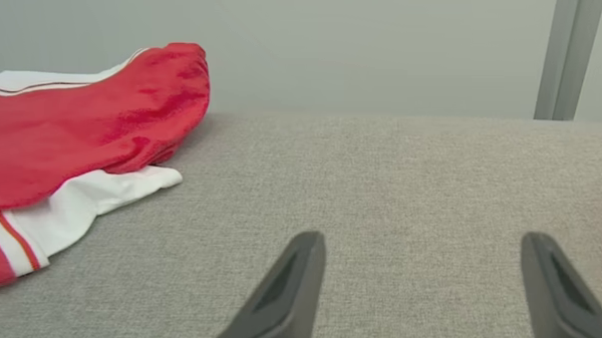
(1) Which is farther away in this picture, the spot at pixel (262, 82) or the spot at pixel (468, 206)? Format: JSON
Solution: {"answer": "spot at pixel (262, 82)"}
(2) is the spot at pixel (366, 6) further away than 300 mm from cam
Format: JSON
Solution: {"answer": true}
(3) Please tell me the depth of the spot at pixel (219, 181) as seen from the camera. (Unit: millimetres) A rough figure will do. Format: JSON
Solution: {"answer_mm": 338}
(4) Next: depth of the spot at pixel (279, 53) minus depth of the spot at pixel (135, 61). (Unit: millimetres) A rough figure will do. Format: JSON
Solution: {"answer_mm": 288}
